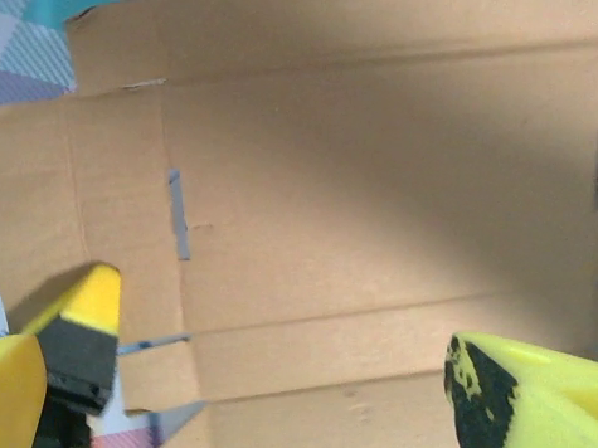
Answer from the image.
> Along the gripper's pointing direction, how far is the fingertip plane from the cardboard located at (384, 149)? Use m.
0.209
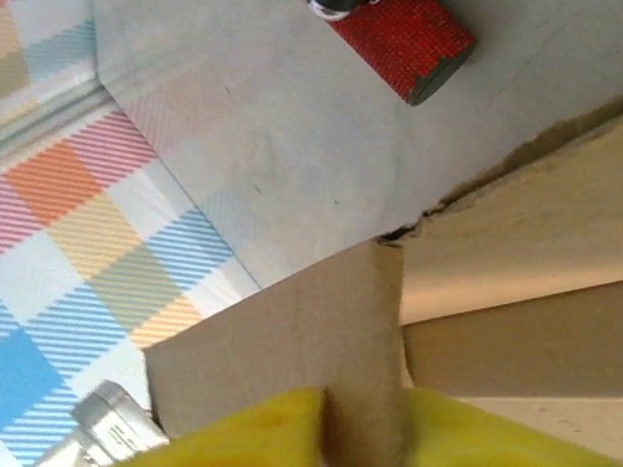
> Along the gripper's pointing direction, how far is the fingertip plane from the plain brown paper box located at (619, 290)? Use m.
0.129
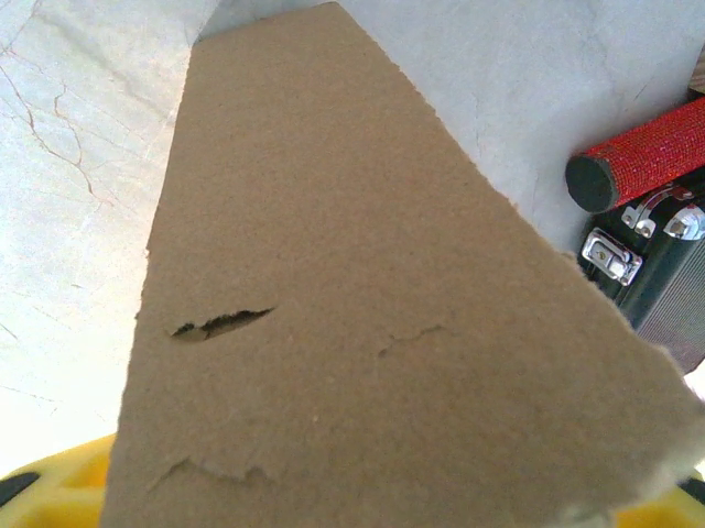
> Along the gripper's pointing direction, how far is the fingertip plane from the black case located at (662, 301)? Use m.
0.190
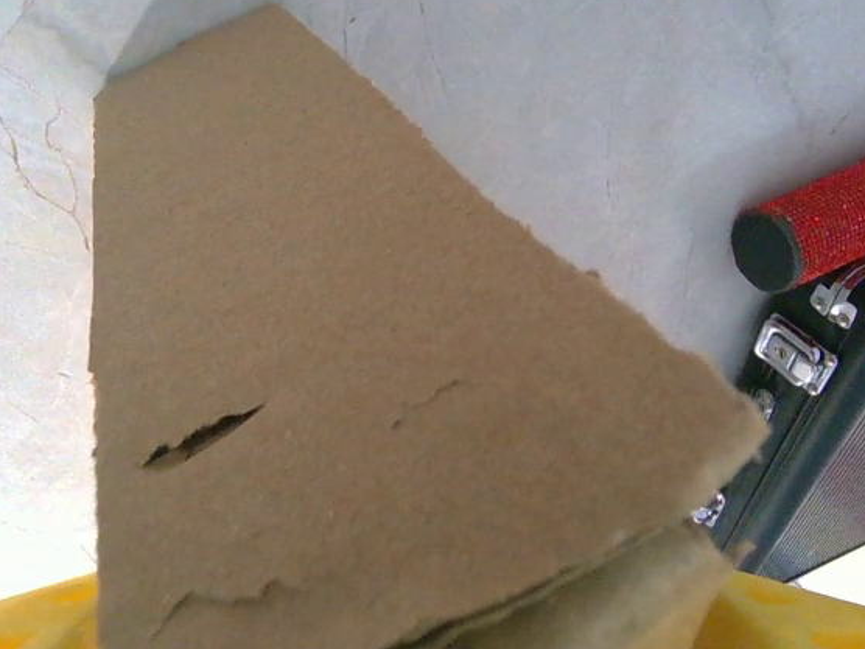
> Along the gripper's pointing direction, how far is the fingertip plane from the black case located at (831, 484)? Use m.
0.215
